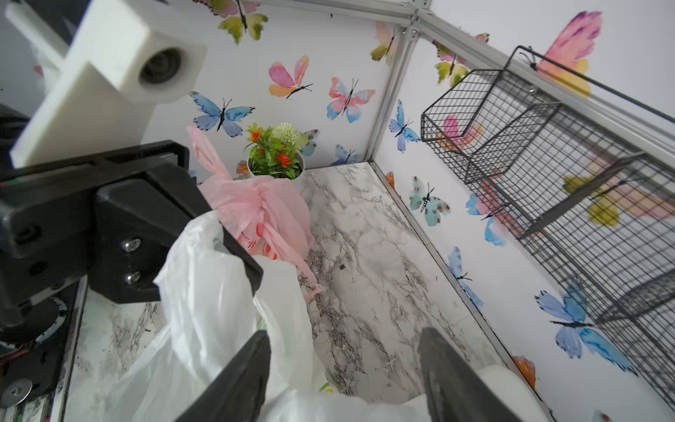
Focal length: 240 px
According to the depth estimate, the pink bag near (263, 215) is 41.4 cm from the camera.
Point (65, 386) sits 33.8 cm from the camera.
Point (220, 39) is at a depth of 47.4 cm.
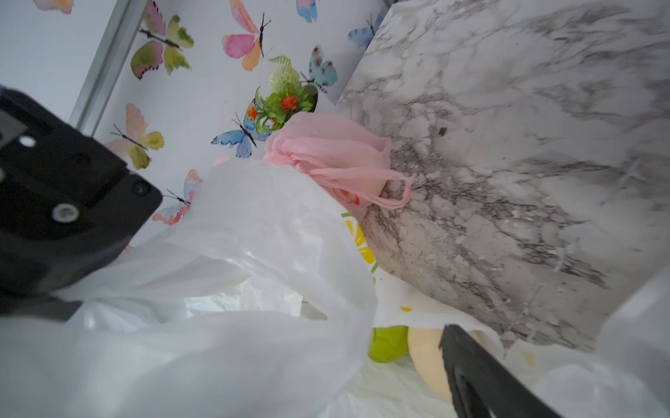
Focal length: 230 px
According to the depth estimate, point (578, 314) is 21.0 cm from the camera.
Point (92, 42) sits 39.5 cm from the camera.
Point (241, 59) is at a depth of 50.6 cm.
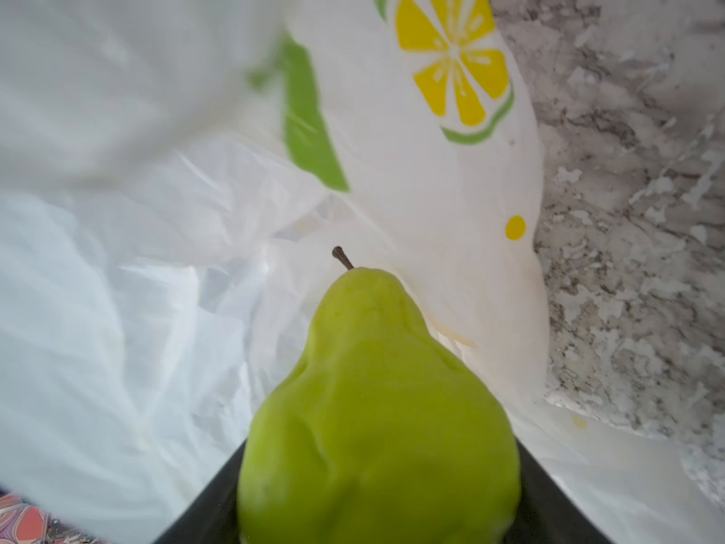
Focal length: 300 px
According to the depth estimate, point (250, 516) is 6.2 cm from the camera.
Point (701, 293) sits 14.7 cm from the camera.
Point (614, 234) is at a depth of 17.4 cm.
